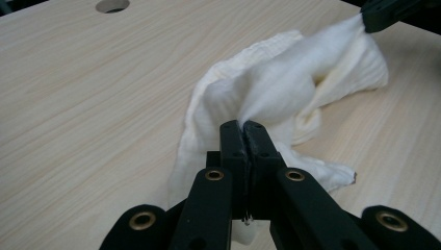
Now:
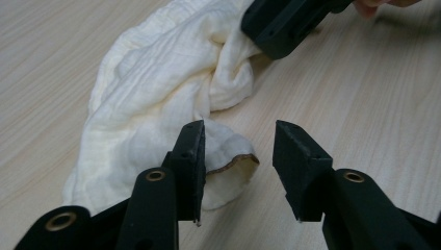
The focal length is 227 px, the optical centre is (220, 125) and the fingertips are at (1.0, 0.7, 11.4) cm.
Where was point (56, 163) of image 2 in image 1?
[157, 161]
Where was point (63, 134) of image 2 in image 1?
[163, 139]
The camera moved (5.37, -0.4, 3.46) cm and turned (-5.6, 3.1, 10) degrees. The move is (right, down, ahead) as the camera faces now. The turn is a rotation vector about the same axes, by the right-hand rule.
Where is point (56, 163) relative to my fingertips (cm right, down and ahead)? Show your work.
Same point in image 1: (157, 161)
Lens distortion: small
With the camera's turn undone = (157, 161) rotated by (5.6, -3.1, -10) degrees = (150, 150)
Shift in x = 150 - 56 = 94 px
Pixels from centre = 150 - 220 = -70 px
Depth = (focal length × move right - pixels from centre × move ahead) / shift = (227 × 5.37 - (-70) × 3.46) / 94 = (1218.99 - (-242.2)) / 94 = 1461.19 / 94 = 15.5 cm
Right of the camera = (x - centre x) × depth / focal length = (56 - 220) × 15.5 / 227 = -11.2 cm
Down from the camera = (y - centre y) × depth / focal length = (163 - 125) × 15.5 / 227 = 2.6 cm
Offset = (right, down, depth) - fingertips = (-11.2, 2.6, 15.5) - (1.0, 0.7, 11.4) = (-12.2, 1.9, 4.1) cm
Between the fingers? no
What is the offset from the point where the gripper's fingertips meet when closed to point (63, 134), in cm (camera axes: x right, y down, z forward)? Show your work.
Same point in image 1: (163, 139)
Lens distortion: small
With the camera's turn undone = (163, 139) rotated by (5.6, -3.1, -10) degrees = (151, 128)
Shift in x = 151 - 63 = 88 px
Pixels from centre = 151 - 220 = -69 px
Depth = (focal length × move right - pixels from centre × move ahead) / shift = (227 × 5.37 - (-69) × 3.46) / 88 = (1218.99 - (-238.74)) / 88 = 1457.73 / 88 = 16.6 cm
Right of the camera = (x - centre x) × depth / focal length = (63 - 220) × 16.6 / 227 = -11.5 cm
Down from the camera = (y - centre y) × depth / focal length = (134 - 125) × 16.6 / 227 = 0.7 cm
Offset = (right, down, depth) - fingertips = (-11.5, 0.7, 16.6) - (1.0, 0.7, 11.4) = (-12.5, 0.0, 5.2) cm
Between the fingers? no
